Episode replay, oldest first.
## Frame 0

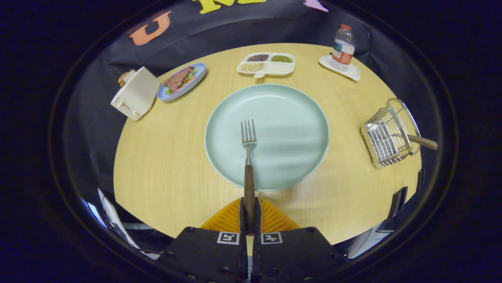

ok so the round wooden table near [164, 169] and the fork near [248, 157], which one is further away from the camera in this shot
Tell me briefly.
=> The round wooden table is deeper.
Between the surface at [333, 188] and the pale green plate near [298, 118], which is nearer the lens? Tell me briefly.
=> Should be the surface at [333, 188].
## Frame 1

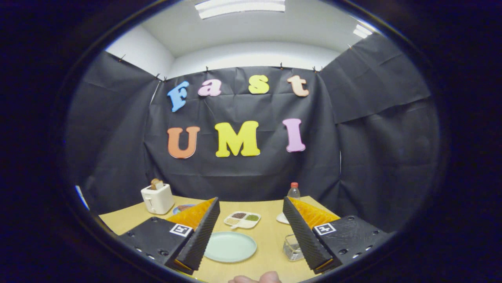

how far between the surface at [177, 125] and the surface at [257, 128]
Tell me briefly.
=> I get 28.6 inches.
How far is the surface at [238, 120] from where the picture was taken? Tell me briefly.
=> Roughly 40.2 inches from the viewpoint.
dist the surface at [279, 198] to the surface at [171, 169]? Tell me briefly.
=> Straight line: 37.9 inches.
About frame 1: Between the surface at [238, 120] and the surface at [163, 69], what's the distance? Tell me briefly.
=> The distance is about 59.3 inches.
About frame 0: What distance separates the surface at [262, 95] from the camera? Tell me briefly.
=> The surface at [262, 95] sits about 9.3 inches away.
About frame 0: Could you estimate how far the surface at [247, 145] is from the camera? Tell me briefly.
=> Somewhere near 7.9 inches.
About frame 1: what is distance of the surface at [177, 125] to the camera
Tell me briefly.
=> Somewhere near 38.5 inches.
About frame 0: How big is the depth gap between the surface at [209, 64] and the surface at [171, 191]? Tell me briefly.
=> Estimated 7.1 inches.
